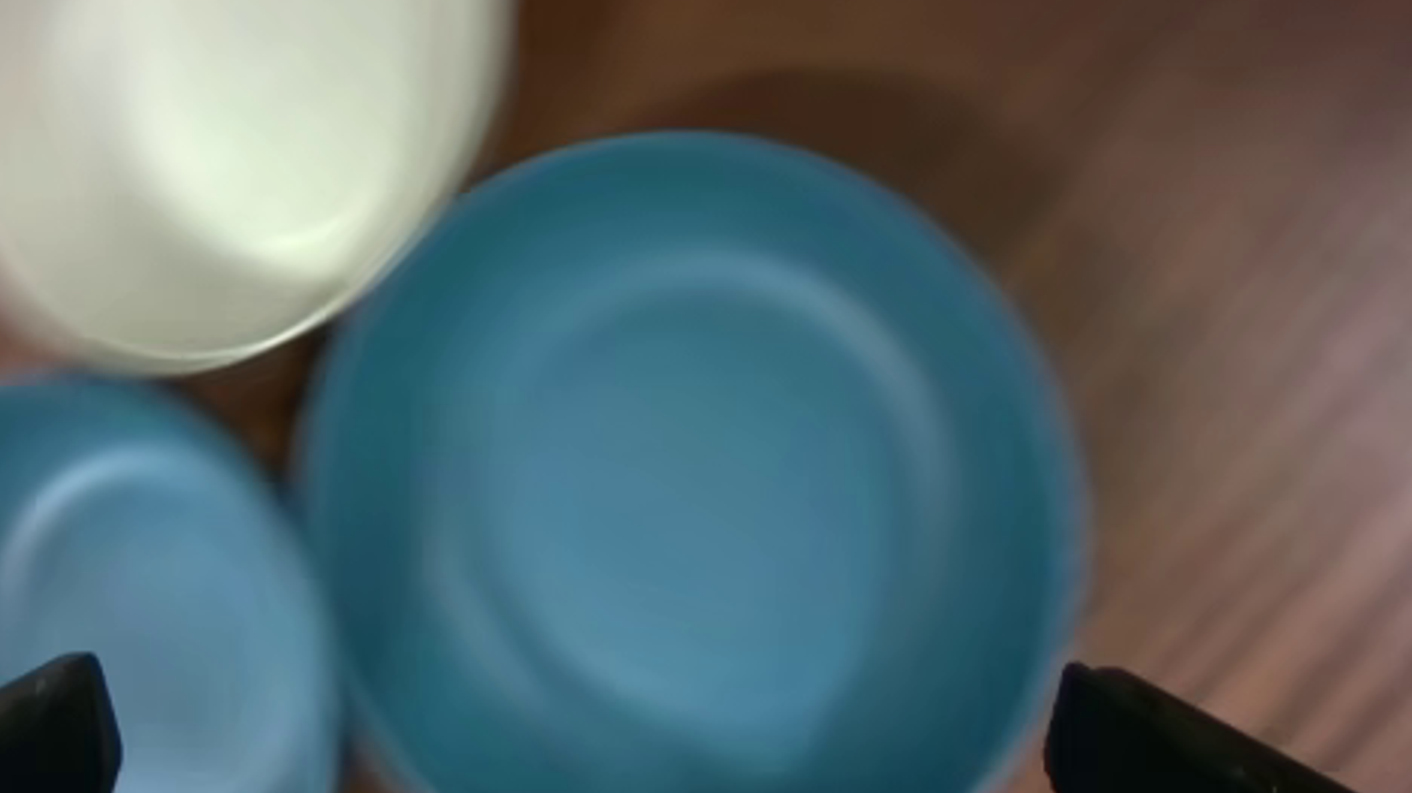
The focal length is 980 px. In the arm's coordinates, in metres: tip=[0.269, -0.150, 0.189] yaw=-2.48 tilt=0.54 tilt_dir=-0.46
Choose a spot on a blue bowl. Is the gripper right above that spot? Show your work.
Blue bowl: at (692, 456)
Where the gripper would land: (780, 501)
Offset right in the image ~ -0.026 m
Offset up in the image ~ 0.012 m
Image right, in the arm's axes = (cos(yaw), sin(yaw)) = (cos(-2.48), sin(-2.48)) = (-0.789, -0.614)
Image up, in the arm's axes = (-sin(yaw), cos(yaw)) = (0.614, -0.789)
Move = offset right * image right + offset up * image up = -0.026 * (-0.789, -0.614) + 0.012 * (0.614, -0.789) = (0.028, 0.006) m
Target = tip + move = (0.269, -0.150) + (0.028, 0.006) = (0.297, -0.144) m
Length of the move = sqrt(0.028**2 + 0.006**2) = 0.029 m
Lined up (within 0.02 m)? 0.029 >= 0.02, so no
